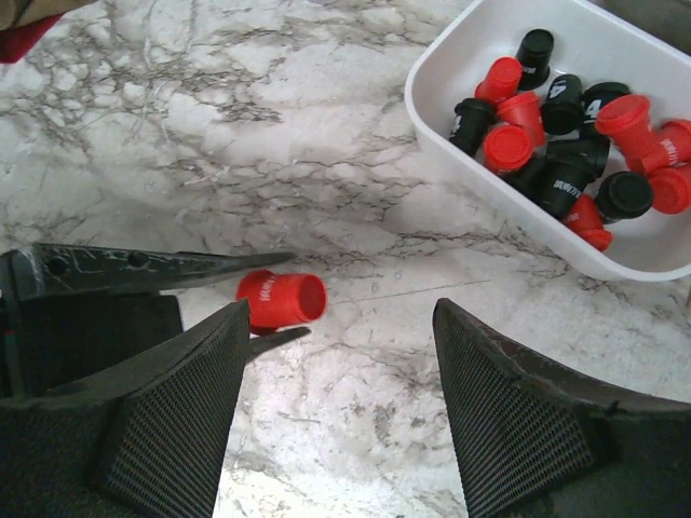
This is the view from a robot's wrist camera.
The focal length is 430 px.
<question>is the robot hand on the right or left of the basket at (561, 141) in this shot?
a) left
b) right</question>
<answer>a</answer>
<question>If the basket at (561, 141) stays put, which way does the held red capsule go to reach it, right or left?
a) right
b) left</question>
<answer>a</answer>
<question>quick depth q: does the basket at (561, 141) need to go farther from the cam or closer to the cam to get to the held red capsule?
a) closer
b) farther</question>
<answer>a</answer>
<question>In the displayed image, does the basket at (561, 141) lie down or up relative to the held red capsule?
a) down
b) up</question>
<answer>b</answer>
